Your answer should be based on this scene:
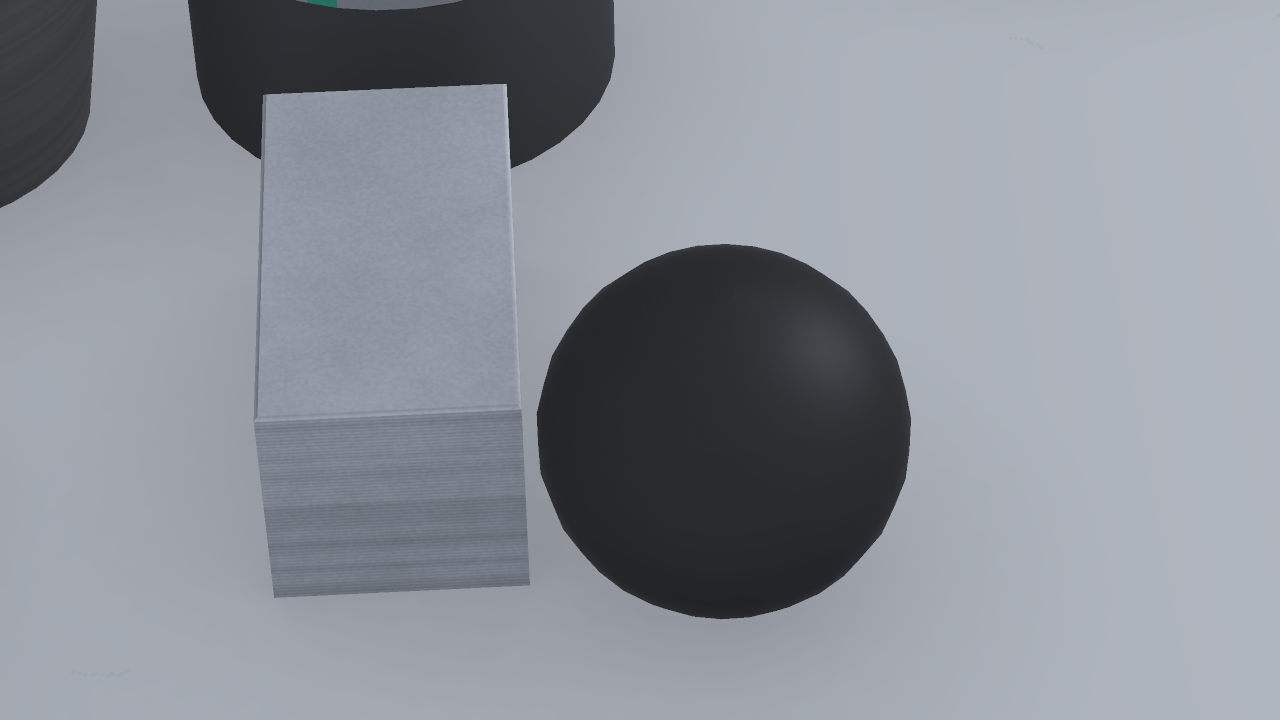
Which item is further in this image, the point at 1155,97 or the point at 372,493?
the point at 1155,97

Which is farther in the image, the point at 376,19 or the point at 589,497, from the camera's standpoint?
the point at 376,19

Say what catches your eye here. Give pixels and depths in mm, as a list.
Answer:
- ball (723, 431): 543 mm

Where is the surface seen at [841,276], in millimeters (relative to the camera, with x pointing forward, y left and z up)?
(639, -34, 14)

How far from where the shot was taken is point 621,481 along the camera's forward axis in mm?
548

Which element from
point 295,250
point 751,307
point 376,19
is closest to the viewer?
point 751,307

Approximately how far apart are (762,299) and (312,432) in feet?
0.231

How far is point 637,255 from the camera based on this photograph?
0.643 m

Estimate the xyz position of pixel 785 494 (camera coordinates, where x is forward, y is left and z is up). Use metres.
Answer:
(0.545, -0.021, -0.020)

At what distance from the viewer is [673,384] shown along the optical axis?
1.787 feet

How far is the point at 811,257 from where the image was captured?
642 millimetres

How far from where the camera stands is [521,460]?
56.8cm

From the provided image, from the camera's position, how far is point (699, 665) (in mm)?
575

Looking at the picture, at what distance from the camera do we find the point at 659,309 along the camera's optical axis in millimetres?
552

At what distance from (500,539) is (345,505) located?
0.025 meters

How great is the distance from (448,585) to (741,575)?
0.183 feet

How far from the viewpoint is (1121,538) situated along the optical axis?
59.3cm

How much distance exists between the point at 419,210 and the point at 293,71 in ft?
0.202
